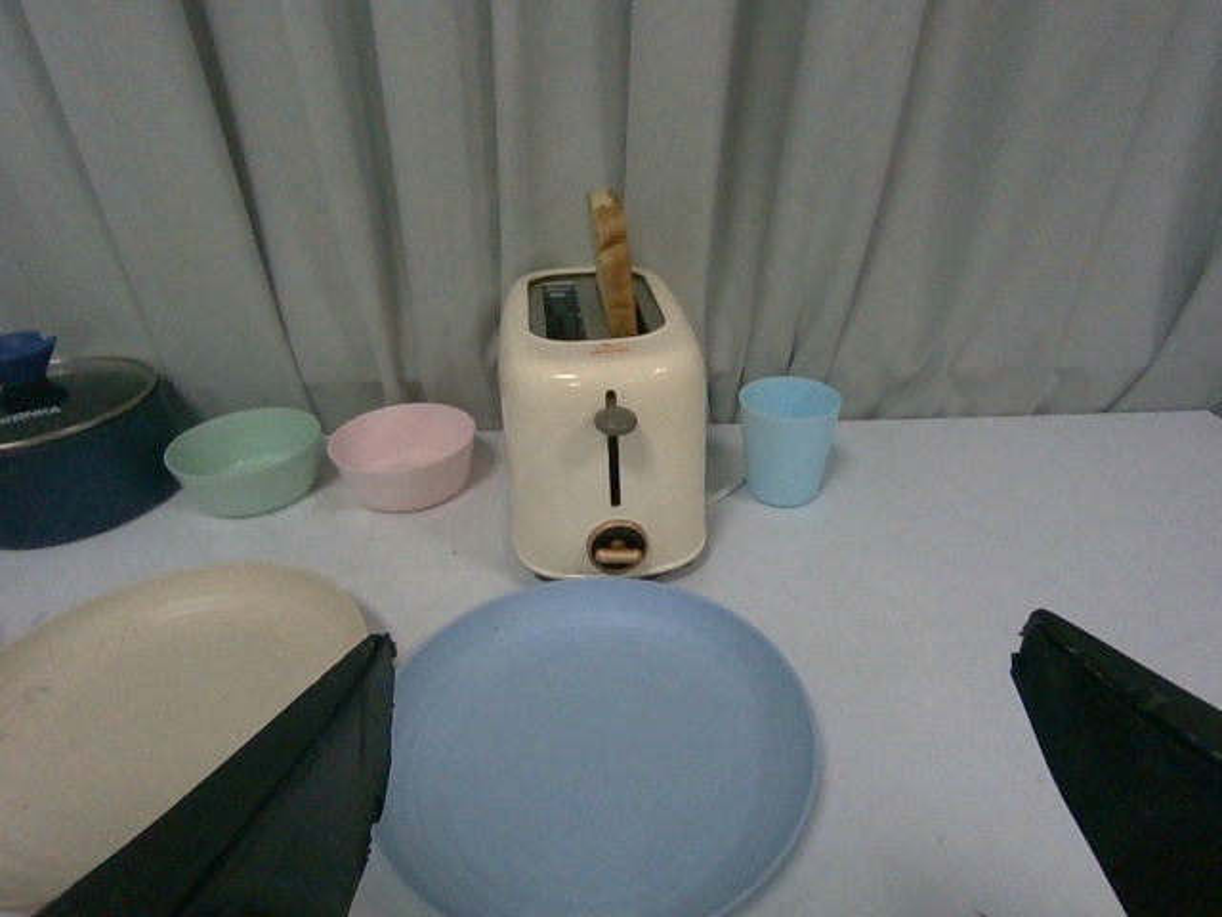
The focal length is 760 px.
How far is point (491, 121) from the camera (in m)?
0.553
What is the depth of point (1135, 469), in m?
0.645
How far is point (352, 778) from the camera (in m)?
0.088
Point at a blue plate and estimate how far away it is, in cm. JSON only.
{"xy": [604, 746], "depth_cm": 39.3}
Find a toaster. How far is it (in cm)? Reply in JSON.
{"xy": [604, 411], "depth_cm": 43.2}
